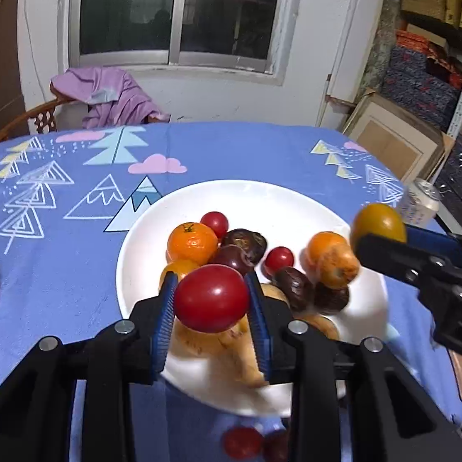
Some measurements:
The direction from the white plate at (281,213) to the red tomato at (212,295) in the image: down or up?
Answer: down
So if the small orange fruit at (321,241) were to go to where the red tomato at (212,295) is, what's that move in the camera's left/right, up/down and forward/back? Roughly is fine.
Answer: 0.11 m to the left; 0.01 m down; 0.14 m back
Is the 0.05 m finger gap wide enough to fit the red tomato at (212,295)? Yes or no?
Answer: yes
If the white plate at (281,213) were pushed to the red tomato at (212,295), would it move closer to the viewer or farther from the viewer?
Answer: closer
